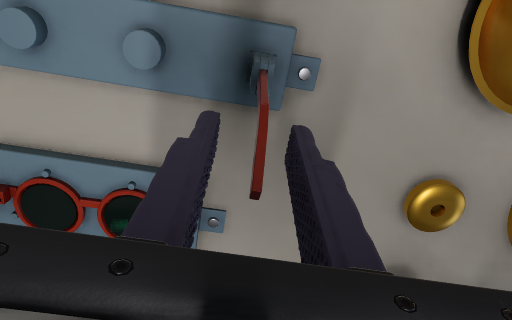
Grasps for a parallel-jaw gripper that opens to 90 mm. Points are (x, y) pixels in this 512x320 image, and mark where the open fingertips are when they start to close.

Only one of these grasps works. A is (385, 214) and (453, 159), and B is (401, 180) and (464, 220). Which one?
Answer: B

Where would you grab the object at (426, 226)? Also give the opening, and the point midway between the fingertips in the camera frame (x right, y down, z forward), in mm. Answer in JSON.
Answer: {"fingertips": [[396, 226], [468, 178]], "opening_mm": 71, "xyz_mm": [150, 37, 304]}

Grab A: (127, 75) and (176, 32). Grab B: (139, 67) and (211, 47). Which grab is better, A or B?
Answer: A

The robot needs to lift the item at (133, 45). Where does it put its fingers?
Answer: [[130, 13], [161, 82]]

